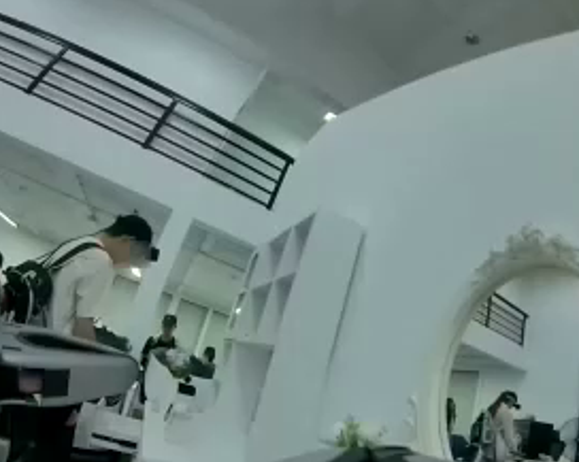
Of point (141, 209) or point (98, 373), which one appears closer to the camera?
point (98, 373)

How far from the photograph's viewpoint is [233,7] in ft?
14.369

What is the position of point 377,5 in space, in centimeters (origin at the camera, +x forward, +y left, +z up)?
(402.6, -105.9, 319.7)

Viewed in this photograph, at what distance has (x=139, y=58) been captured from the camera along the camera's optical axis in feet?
13.733

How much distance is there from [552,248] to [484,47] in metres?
4.782

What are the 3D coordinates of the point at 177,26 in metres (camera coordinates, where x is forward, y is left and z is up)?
(4.606, 1.762, 3.048)

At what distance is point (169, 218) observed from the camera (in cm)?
356.3

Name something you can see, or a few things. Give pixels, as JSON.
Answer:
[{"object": "mirror", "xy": [548, 380]}]

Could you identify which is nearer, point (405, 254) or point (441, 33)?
point (405, 254)

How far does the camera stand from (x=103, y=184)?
3.580m

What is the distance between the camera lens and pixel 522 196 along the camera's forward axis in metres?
0.759

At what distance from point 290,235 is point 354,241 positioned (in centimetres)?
37.3

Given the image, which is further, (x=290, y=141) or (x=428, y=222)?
(x=290, y=141)

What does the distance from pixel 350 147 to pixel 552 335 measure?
205.2cm

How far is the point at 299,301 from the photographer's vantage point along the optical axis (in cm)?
129.7

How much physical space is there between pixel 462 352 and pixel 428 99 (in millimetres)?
1418

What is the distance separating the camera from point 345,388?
1.089 metres

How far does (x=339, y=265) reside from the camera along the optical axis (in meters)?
1.421
